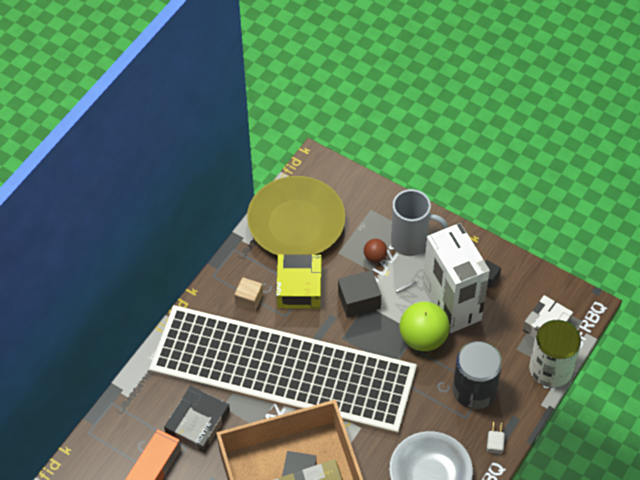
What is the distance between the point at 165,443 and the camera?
2.527 metres

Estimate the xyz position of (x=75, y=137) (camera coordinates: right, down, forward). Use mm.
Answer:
(-381, -160, 2425)

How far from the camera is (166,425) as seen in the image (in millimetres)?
2555

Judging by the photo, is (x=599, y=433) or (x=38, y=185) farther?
(x=599, y=433)

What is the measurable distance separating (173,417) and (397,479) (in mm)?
382

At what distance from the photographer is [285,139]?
3810 millimetres

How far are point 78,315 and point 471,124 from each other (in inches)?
55.56

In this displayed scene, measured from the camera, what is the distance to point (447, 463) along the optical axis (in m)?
2.540

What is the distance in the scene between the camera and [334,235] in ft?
9.056

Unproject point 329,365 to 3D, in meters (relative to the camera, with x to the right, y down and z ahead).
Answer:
(0.016, 0.212, 2.628)

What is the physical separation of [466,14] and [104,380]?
1.557 m

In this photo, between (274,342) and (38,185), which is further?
(274,342)

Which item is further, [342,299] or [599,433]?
[599,433]

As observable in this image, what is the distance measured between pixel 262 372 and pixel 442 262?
357mm

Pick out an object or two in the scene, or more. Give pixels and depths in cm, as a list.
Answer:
- keyboard (283, 368): 262.2 cm
- box (299, 281): 268.2 cm

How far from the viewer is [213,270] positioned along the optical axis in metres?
2.747

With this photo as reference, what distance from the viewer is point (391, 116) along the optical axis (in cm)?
384.6

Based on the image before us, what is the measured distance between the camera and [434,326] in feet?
8.531
